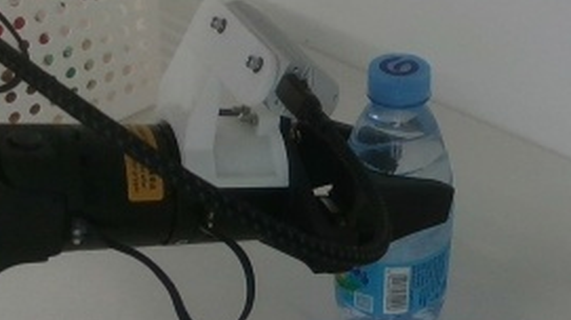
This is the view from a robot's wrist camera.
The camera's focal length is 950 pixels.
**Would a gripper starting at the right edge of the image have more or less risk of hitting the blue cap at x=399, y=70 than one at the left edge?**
more

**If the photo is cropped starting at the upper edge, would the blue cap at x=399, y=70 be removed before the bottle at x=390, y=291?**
yes

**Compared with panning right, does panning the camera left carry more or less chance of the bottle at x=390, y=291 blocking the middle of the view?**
less

